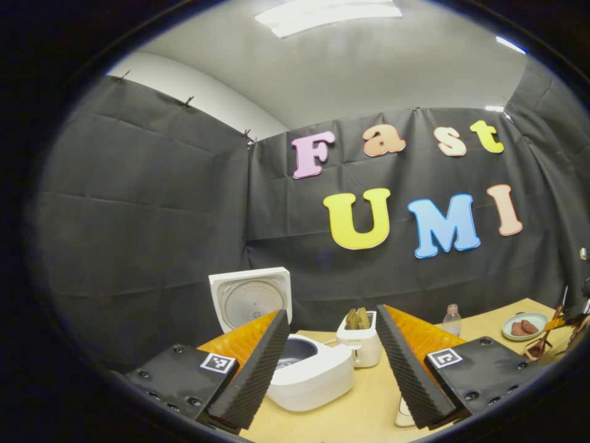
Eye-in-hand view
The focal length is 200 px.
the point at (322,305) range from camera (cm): 93.9
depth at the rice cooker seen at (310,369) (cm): 28.0
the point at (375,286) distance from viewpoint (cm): 83.9
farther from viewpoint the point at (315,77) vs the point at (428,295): point at (315,77)
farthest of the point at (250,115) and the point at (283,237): point at (250,115)
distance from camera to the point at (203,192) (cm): 103.6
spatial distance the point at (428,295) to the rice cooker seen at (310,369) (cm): 72.0
